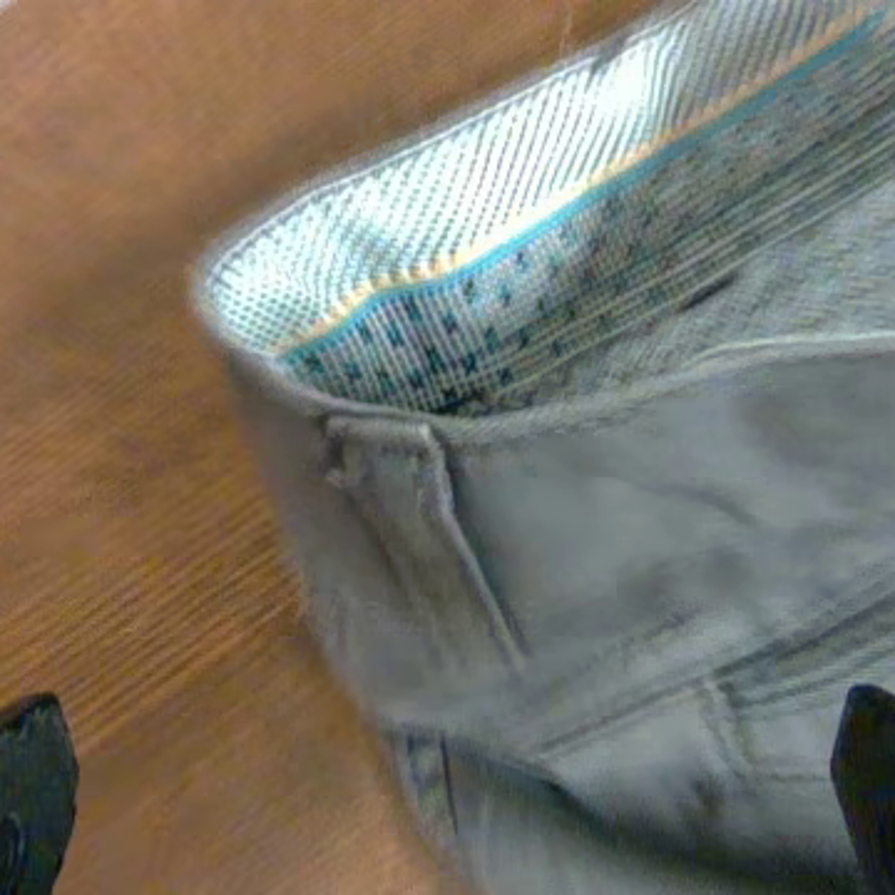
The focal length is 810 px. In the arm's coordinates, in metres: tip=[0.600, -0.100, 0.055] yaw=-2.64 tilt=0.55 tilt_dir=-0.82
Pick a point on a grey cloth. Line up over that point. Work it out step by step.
Grey cloth: pixel (868, 473)
Where the gripper would land: (501, 651)
Error right in the image: about 0.068 m
Error up in the image: about 0.034 m
Image right, in the arm's axes = (cos(yaw), sin(yaw)) = (cos(-2.64), sin(-2.64)) = (-0.877, -0.481)
Image up, in the arm's axes = (-sin(yaw), cos(yaw)) = (0.481, -0.877)
Move = error right * image right + error up * image up = 0.068 * (-0.877, -0.481) + 0.034 * (0.481, -0.877) = (-0.043, -0.063) m
New position = tip + move = (0.600, -0.100) + (-0.043, -0.063) = (0.557, -0.163) m
Length of the move = sqrt((-0.043)^2 + (-0.063)^2) = 0.076 m
Lined up before moving (within 0.02 m)? 0.076 >= 0.02, so no
